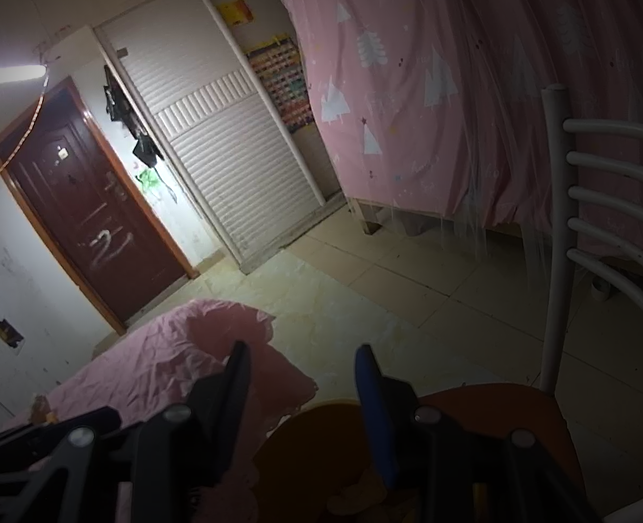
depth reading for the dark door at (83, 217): 207 cm
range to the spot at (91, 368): 37 cm
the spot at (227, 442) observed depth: 7 cm
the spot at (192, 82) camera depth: 169 cm
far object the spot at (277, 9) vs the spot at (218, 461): the spot at (277, 9)
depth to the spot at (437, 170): 117 cm
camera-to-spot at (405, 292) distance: 138 cm
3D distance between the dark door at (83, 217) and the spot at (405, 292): 237 cm
